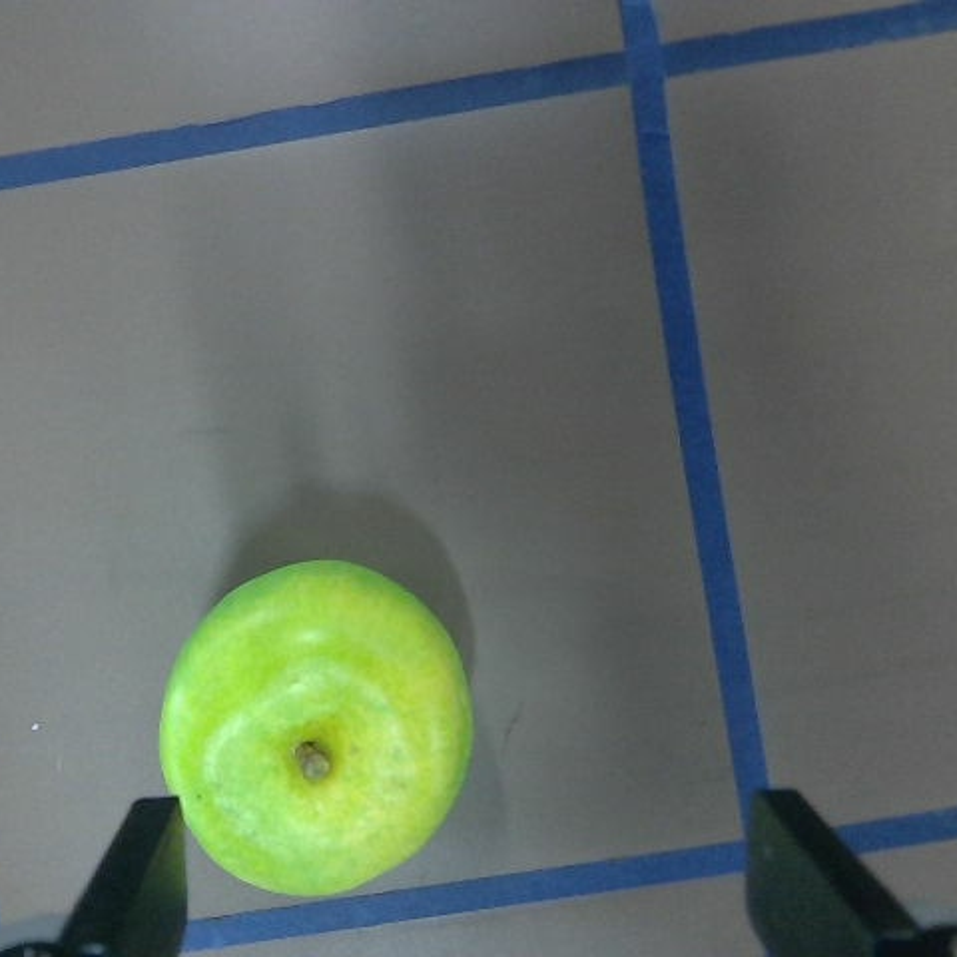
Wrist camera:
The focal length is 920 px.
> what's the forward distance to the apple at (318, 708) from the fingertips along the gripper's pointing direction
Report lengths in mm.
61 mm in the pointing direction.
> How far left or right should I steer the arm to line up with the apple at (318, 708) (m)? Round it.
0.03 m to the left, roughly.
